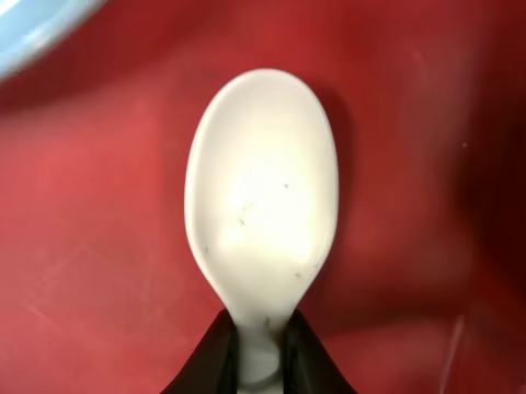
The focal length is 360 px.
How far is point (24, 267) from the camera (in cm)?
9.0
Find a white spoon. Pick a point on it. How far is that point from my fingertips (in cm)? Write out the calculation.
Where the fingertips would meet: at (259, 326), depth ≈ 9.5 cm
White spoon: at (261, 178), depth ≈ 7.7 cm
Forward = object depth - fingertip depth = 7.7 - 9.5 = -1.8 cm
Right of the fingertips ≈ 0.1 cm
Down from the fingertips ≈ -3.9 cm
Total distance = √(forward² + right² + down²) = √((-1.8)² + 0.1² + (-3.9)²) = 4.3 cm
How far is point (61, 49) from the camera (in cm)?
7.0
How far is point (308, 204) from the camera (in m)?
0.079
